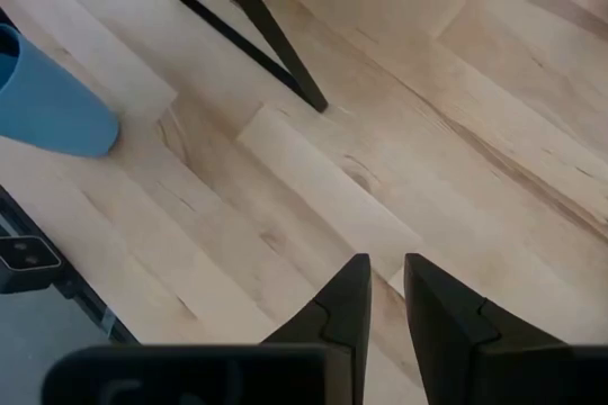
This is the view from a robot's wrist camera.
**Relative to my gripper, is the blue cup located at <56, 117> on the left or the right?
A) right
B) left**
B) left

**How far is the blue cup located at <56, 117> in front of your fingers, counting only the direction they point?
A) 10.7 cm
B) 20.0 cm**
B) 20.0 cm

